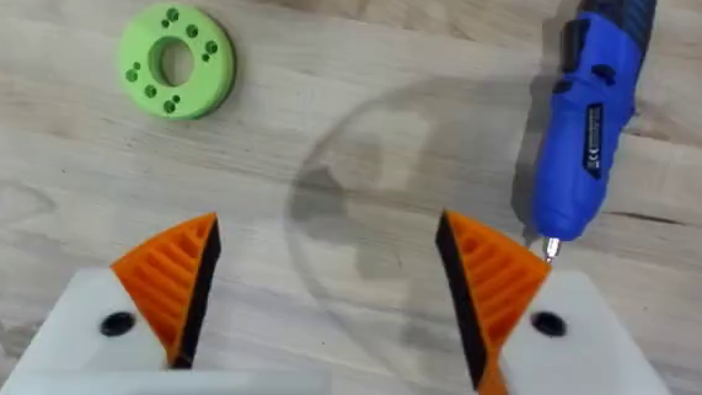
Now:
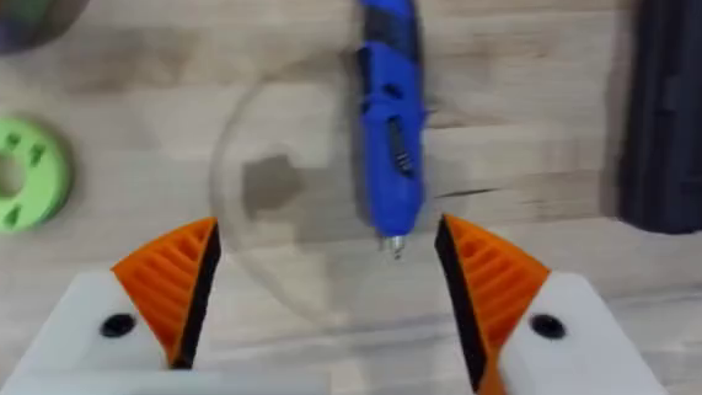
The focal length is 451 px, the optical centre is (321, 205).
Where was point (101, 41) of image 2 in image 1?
out of view
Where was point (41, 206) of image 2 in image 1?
[198, 102]
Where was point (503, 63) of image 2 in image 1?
out of view
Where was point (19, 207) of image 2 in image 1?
[178, 98]
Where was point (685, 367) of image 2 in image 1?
out of view
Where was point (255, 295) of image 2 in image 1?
[369, 257]
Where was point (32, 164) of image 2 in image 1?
[202, 60]
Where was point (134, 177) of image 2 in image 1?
[289, 101]
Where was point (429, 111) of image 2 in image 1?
[635, 111]
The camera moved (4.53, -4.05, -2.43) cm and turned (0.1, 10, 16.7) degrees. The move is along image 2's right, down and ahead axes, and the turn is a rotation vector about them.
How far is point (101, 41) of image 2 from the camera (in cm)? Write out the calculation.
Same point in image 1: out of view, so can't triangulate
Depth ≈ 35.6 cm
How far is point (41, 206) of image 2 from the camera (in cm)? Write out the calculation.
Same point in image 1: (198, 102)
Lens distortion: small
With the camera's turn undone = (198, 102) rotated by (-0.1, -10, -16.7) degrees = (82, 150)
Parallax in y = 150 - 206 = -56 px
Pixels from centre = 150 - 205 = -55 px
Depth = (focal length × move down - pixels from centre × move ahead) / parallax = (451 × (-4.05) - (-55) × (-2.43)) / (-56) = (-1826.55 - 133.65) / (-56) = -1960.2 / (-56) = 35.0 cm
